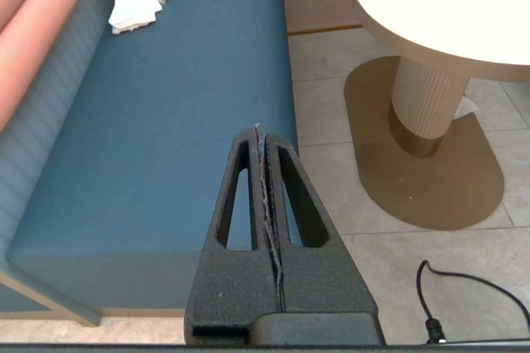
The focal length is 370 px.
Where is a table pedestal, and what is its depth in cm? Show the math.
Position in the image: (430, 171)
Opposite edges: (357, 165), (478, 122)
Size in pixels = √((478 - 357)² + (165 - 122)²) = 128 px
Actual size ≈ 39.1 cm
Distance = focal length × actual size / size in pixels = 370 × 39.1 / 128 = 113.0 cm
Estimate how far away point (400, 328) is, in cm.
83.4
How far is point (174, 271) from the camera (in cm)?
67.9
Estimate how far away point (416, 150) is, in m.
1.074
